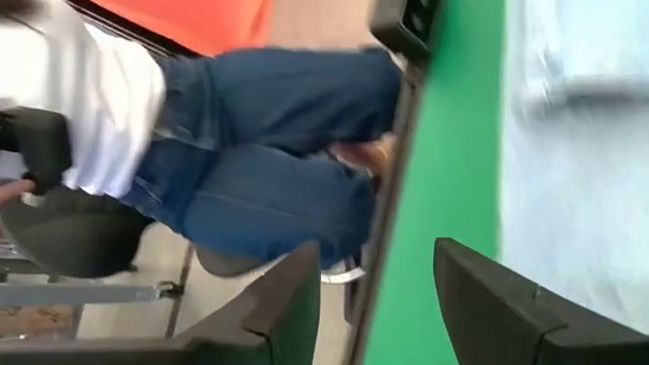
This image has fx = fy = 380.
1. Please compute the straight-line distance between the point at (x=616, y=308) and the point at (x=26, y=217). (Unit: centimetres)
Estimated: 78.3 cm.
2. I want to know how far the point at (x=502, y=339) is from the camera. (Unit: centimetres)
About 6.6 cm from the camera.
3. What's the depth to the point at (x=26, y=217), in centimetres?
64.0 cm from the camera.
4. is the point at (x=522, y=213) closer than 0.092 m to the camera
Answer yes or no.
no
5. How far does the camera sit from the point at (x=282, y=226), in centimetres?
About 57.0 cm from the camera.
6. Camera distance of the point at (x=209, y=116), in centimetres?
Somewhere near 59.4 cm.
